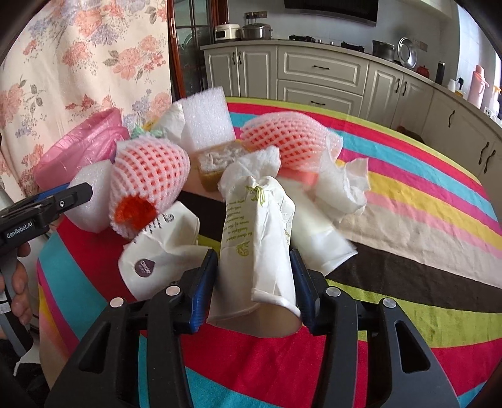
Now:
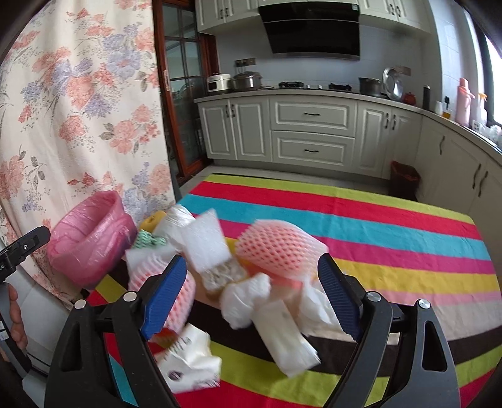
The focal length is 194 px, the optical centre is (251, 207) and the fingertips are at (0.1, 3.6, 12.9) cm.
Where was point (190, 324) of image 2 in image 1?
[178, 202]
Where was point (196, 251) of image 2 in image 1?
[196, 126]
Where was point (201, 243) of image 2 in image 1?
[203, 116]
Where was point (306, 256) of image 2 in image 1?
[321, 141]
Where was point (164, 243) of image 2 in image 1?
[160, 135]
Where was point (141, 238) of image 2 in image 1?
[136, 131]
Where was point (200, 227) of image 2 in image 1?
[203, 100]
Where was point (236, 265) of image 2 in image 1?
[240, 147]
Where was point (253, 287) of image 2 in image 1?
[261, 156]
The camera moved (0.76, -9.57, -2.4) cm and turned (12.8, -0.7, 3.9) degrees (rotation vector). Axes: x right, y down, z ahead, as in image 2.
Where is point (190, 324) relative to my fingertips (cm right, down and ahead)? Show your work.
Match in image 1: (178, 202)
Lens distortion: too large to triangulate
Depth by eye ≈ 17.9 cm
Right of the camera ≈ -6.8 cm
Down from the camera ≈ 13.1 cm
Offset = (right, down, depth) - fingertips = (-6.8, 13.1, 17.9) - (0.1, 3.6, 12.9) = (-6.9, 9.5, 5.0) cm
Is that point where the fingertips would close? no
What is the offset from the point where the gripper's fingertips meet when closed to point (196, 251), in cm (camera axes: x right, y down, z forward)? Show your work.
Match in image 1: (196, 126)
Lens distortion: too large to triangulate
Depth by eye ≈ 23.1 cm
Right of the camera ≈ -7.0 cm
Down from the camera ≈ 5.5 cm
Offset = (right, down, depth) - fingertips = (-7.0, 5.5, 23.1) - (0.1, 3.6, 12.9) = (-7.1, 1.9, 10.2) cm
Is that point where the fingertips would close? no
